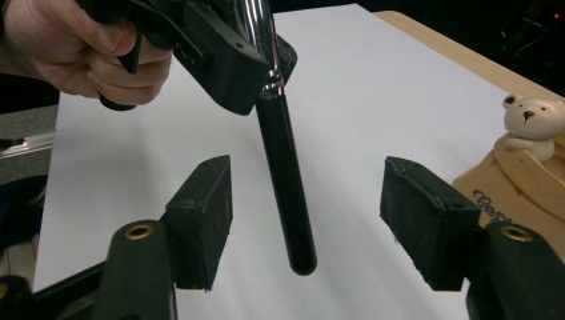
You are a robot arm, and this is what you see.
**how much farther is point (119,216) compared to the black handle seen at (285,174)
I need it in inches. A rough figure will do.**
4 inches farther.

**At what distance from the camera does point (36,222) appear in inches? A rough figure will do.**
About 9 inches from the camera.

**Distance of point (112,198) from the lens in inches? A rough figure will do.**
9 inches from the camera.

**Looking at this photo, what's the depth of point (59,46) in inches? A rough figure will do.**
Point (59,46) sits about 6 inches away.

